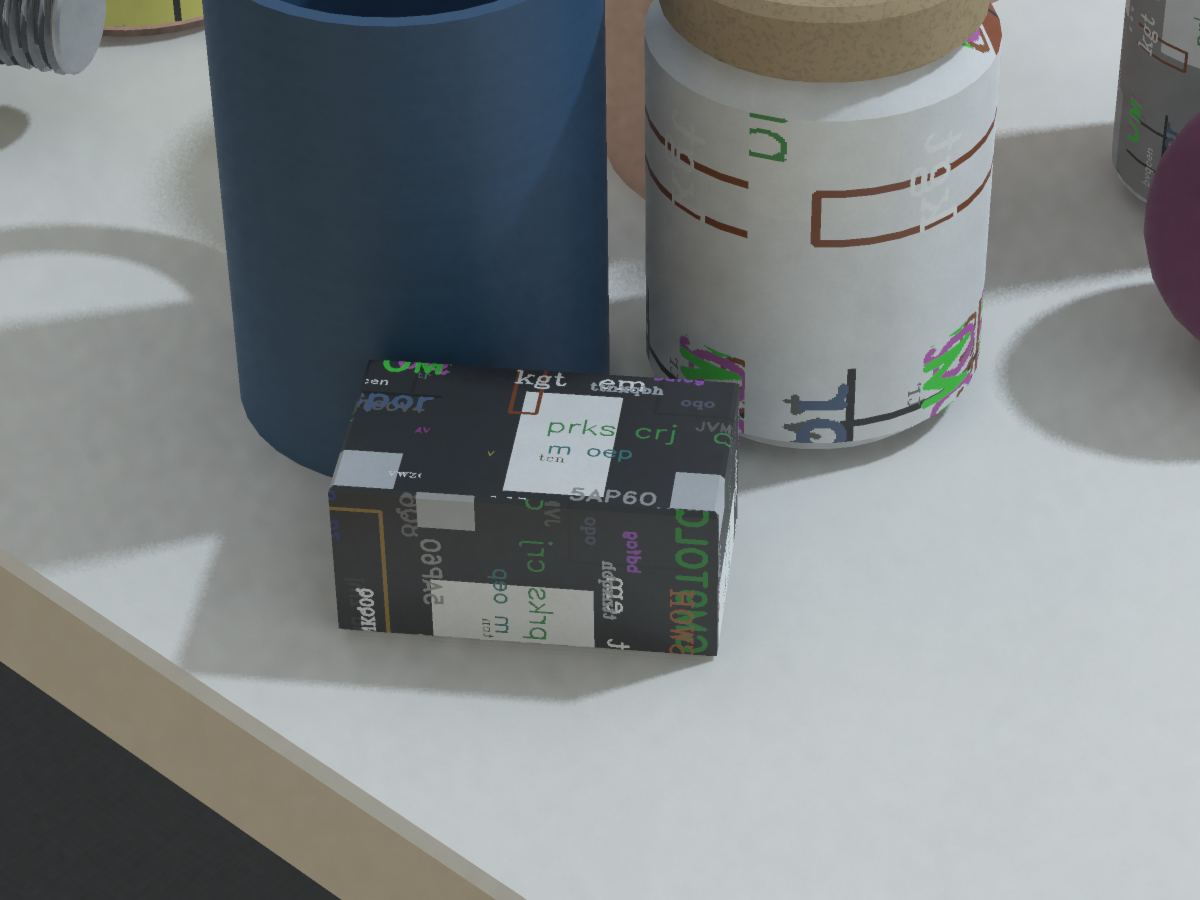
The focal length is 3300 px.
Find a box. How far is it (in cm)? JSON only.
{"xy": [537, 507], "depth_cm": 56.0}
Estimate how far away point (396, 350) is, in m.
0.596
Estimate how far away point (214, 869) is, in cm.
154.7
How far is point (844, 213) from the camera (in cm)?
58.4
